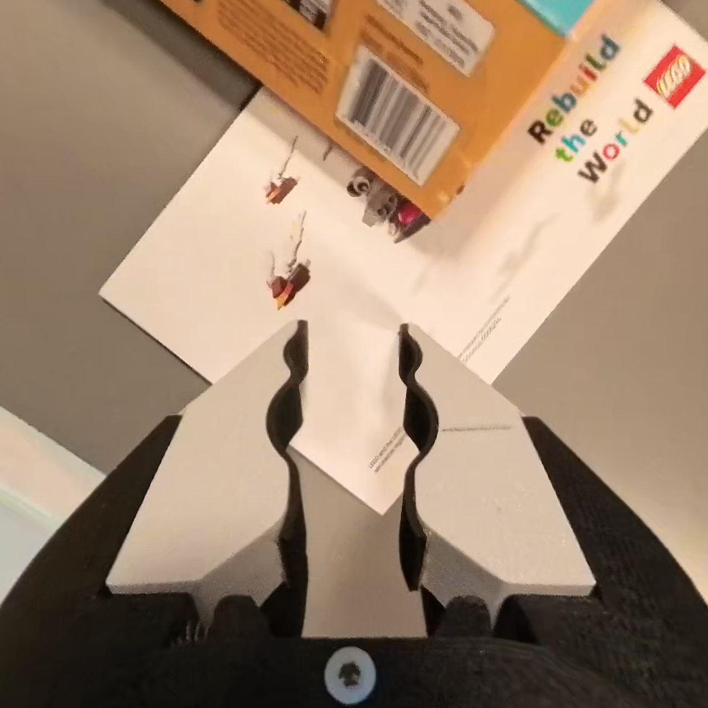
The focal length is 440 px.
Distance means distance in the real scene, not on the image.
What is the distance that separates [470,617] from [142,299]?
14.1 cm

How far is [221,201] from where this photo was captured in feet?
0.506

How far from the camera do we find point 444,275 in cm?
15.6

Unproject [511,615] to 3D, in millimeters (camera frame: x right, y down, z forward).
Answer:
(22, 37, 62)

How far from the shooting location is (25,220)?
0.153 metres

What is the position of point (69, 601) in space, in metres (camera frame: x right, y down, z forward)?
(-0.039, 0.034, 0.060)

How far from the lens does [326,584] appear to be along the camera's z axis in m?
0.157

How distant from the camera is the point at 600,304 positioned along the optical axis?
0.158m

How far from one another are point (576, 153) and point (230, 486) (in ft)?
0.513

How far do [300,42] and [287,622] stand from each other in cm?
18.5

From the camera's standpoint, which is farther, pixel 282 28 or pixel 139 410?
pixel 139 410

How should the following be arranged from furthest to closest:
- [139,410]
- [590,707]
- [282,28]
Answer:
[139,410]
[282,28]
[590,707]

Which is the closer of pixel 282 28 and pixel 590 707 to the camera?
pixel 590 707

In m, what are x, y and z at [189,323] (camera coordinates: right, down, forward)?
(-0.057, -0.010, 0.155)

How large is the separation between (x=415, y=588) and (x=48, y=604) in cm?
12.2

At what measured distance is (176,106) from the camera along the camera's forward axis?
0.505ft

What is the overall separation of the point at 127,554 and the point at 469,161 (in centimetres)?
12.0

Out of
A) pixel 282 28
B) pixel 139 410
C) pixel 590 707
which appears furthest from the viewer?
pixel 139 410

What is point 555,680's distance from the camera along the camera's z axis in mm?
48

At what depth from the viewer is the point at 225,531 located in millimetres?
70

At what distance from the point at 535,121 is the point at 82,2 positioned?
0.158m

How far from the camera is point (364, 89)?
0.408 ft
